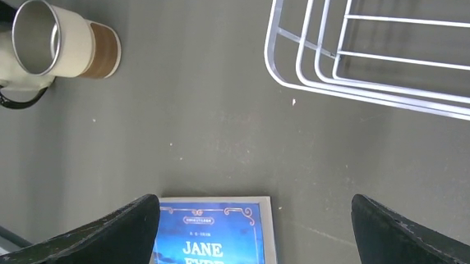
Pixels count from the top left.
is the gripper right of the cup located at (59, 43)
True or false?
true
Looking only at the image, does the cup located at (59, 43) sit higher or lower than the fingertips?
In the image, the cup located at (59, 43) appears higher than the fingertips.
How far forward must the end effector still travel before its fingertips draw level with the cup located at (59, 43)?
Still 21.0cm.
